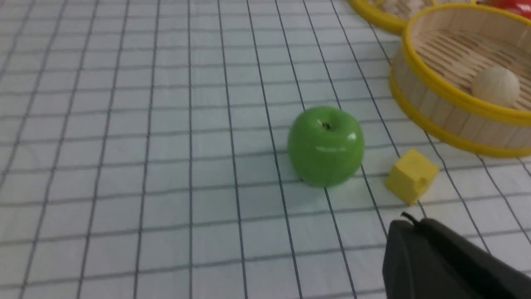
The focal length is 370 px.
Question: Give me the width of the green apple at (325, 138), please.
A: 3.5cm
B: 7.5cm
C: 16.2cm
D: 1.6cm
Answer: B

